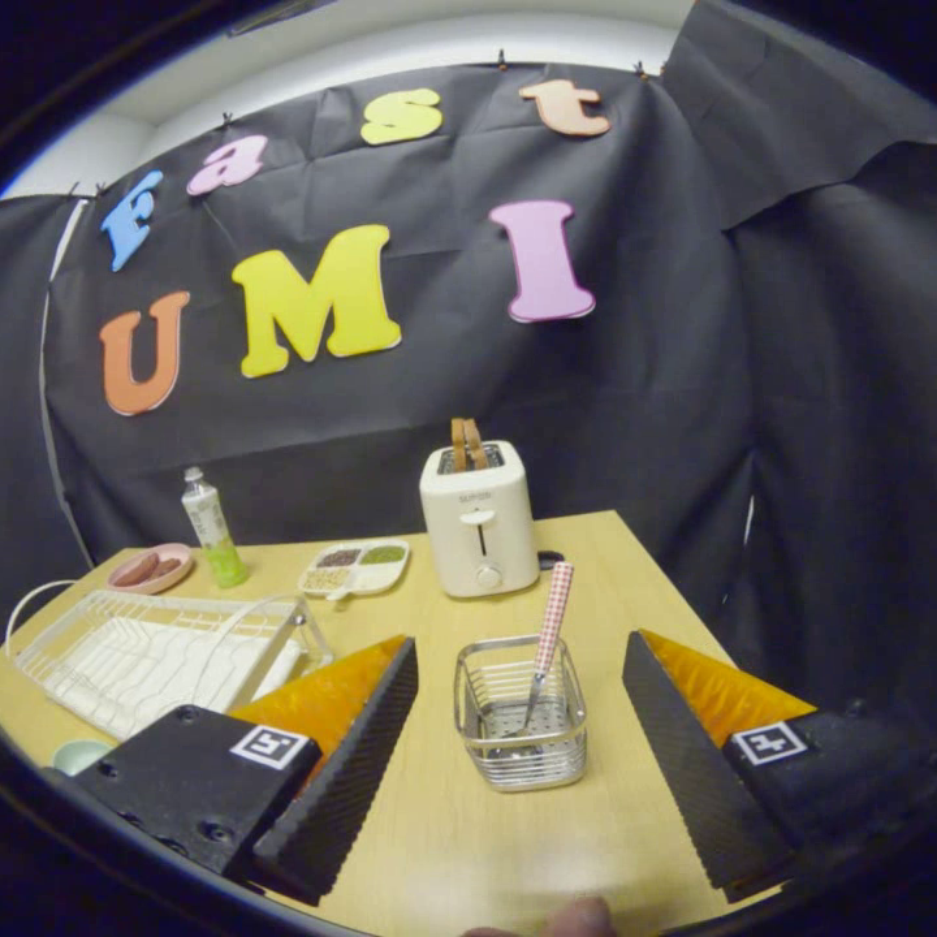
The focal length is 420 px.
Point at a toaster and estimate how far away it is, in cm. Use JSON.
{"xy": [475, 499], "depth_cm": 44.9}
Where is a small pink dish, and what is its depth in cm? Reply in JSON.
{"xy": [175, 551], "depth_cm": 63.5}
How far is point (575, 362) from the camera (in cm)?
76.7
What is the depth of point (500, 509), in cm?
45.6
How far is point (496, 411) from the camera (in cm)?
77.8
